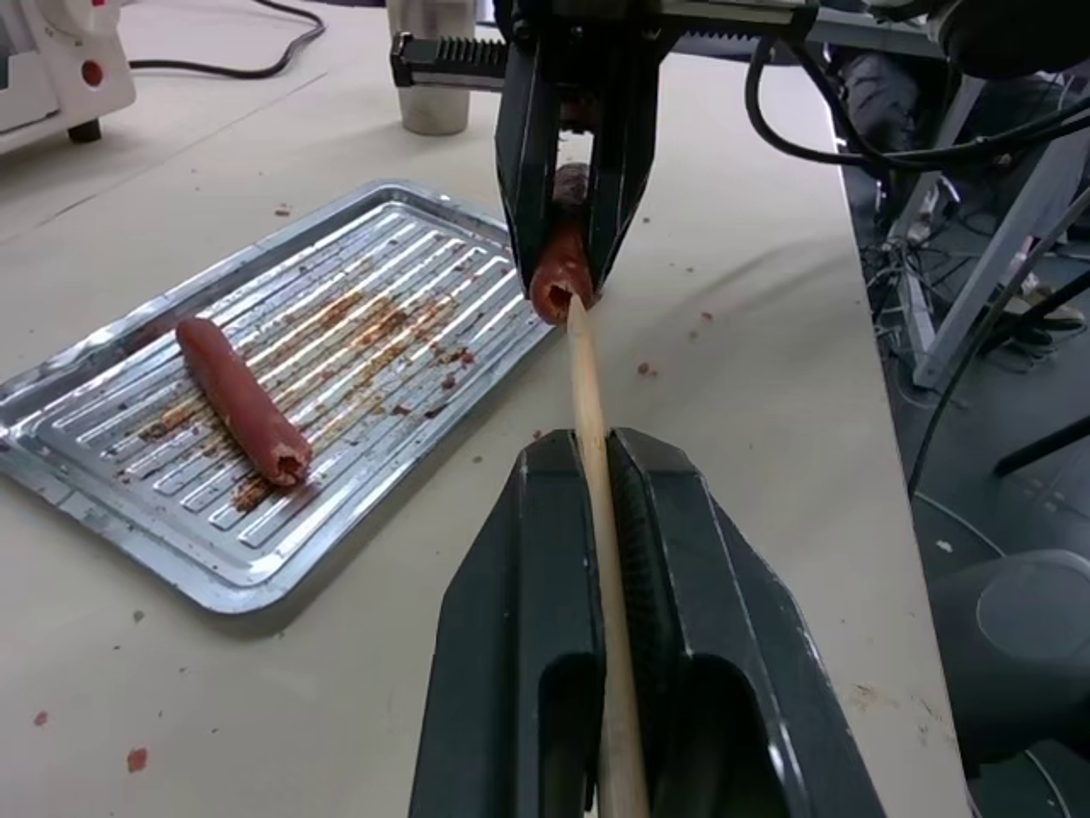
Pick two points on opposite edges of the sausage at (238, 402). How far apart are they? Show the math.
Physical size: about 1.6 cm
Edge pixels: (219, 417), (259, 387)
Size in pixels = sqrt((259 - 219)^2 + (417 - 387)^2) = 50 px
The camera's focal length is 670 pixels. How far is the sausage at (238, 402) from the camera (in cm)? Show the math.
Depth = focal length * physical size / size in pixels = 670 * 1.6 / 50 = 21.4 cm
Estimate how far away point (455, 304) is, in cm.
29.6
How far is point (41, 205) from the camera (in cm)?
34.1
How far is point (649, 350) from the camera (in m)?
0.284
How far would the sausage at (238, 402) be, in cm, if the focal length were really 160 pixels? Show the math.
Depth = focal length * physical size / size in pixels = 160 * 1.6 / 50 = 5.1 cm
